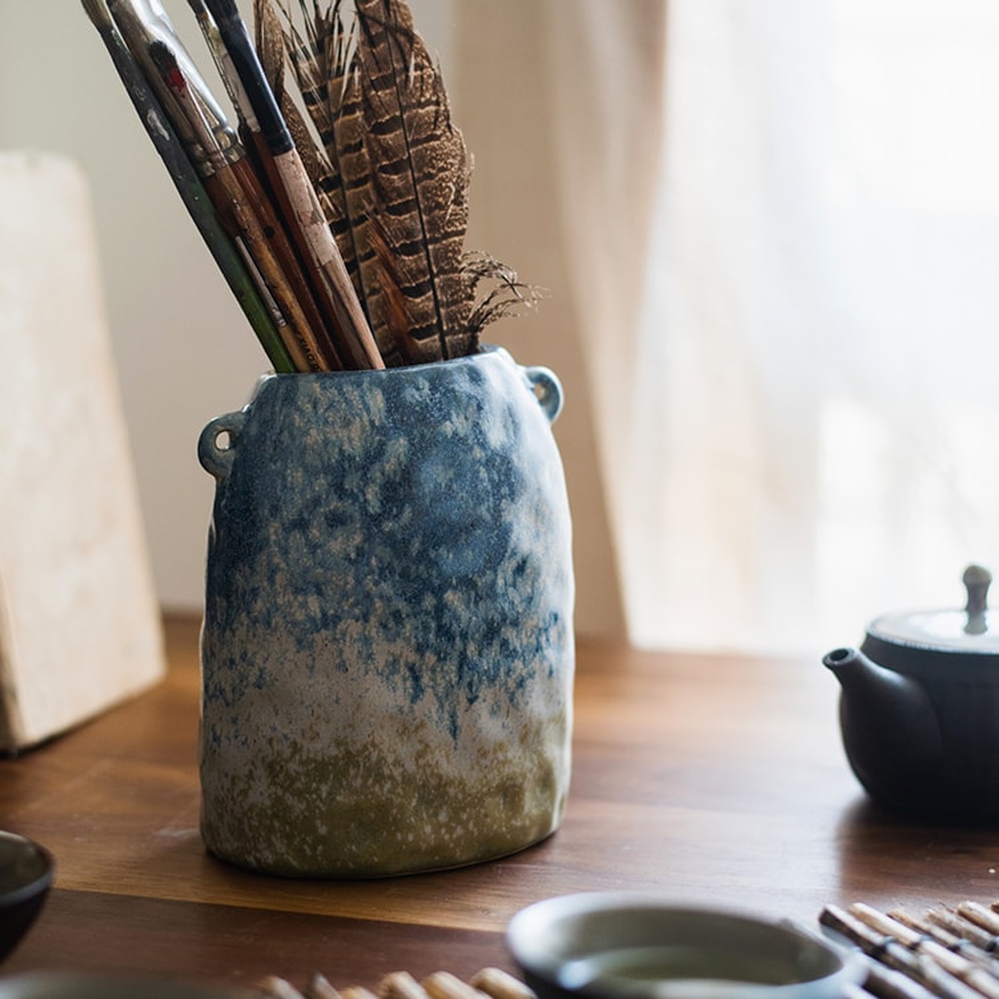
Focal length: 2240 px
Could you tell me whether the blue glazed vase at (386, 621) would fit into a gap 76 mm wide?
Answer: no
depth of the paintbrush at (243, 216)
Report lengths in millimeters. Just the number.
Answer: 875
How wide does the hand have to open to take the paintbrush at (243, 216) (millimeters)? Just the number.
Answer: 13
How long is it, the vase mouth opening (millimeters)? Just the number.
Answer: 103
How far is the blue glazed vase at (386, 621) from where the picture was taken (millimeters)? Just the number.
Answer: 872
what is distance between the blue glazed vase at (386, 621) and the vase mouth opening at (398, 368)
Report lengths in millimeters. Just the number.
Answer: 103
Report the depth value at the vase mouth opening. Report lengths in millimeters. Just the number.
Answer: 895
